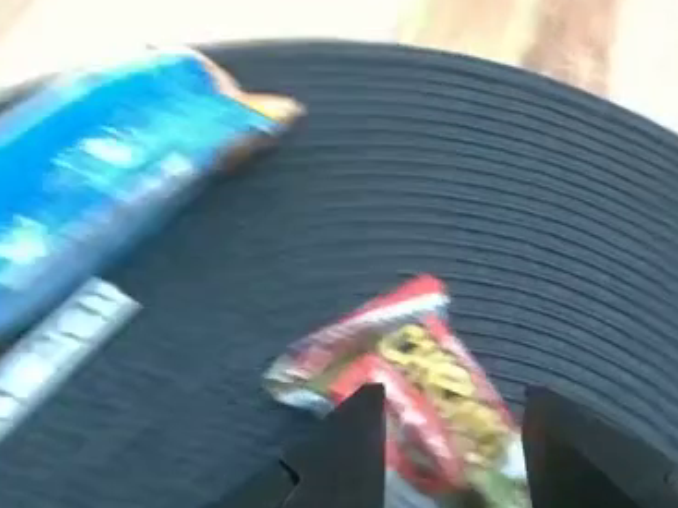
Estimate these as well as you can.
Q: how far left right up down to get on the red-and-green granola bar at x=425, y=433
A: left by 5 mm, down by 10 mm
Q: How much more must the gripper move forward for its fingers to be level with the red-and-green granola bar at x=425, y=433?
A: 8 mm
